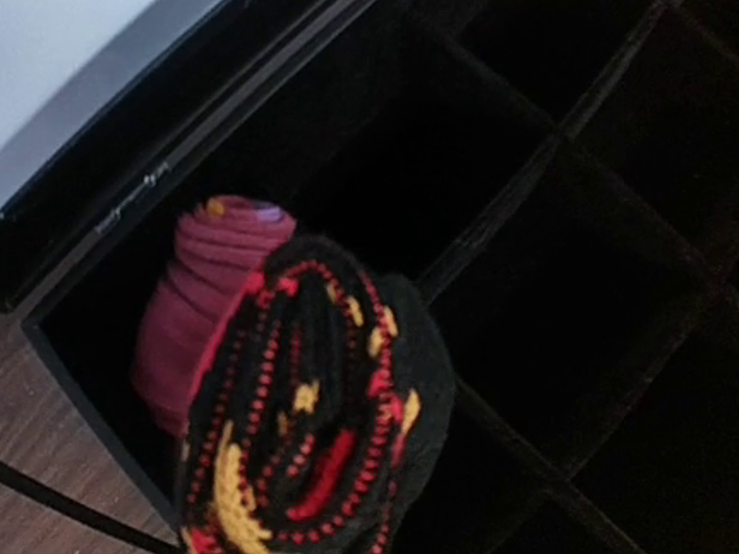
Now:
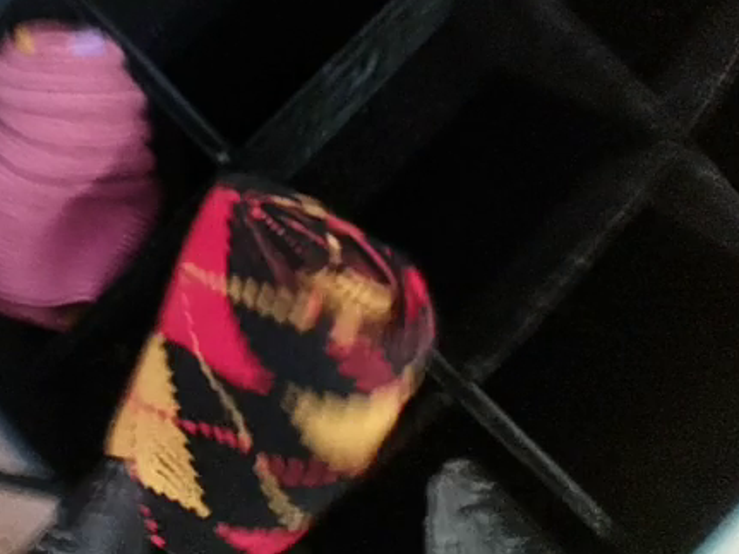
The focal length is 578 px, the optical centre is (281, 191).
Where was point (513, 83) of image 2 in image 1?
[584, 244]
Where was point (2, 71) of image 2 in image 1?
[192, 228]
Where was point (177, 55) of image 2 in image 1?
[308, 220]
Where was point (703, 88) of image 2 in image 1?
[735, 237]
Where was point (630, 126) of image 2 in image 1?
[679, 273]
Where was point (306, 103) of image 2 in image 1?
[437, 265]
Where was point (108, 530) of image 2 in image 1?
on the gripper
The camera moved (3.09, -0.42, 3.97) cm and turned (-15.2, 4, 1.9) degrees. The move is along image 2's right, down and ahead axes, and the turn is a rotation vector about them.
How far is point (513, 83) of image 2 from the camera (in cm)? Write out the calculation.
Match in image 1: (584, 244)
Lens distortion: too large to triangulate
Estimated depth ~ 17.5 cm
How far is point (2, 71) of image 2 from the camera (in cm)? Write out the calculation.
Match in image 1: (192, 228)
Lens distortion: too large to triangulate
Estimated depth ~ 13.7 cm
